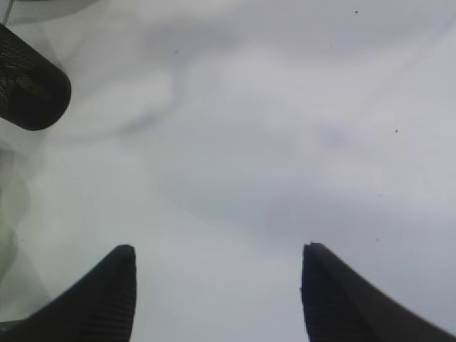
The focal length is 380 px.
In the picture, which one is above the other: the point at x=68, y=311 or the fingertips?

In the picture, the fingertips are above the point at x=68, y=311.

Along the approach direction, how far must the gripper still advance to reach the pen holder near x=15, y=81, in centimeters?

The pen holder near x=15, y=81: 27.6cm.

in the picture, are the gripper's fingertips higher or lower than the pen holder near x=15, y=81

In the picture, the gripper's fingertips appear lower than the pen holder near x=15, y=81.

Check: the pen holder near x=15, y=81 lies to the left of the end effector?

yes

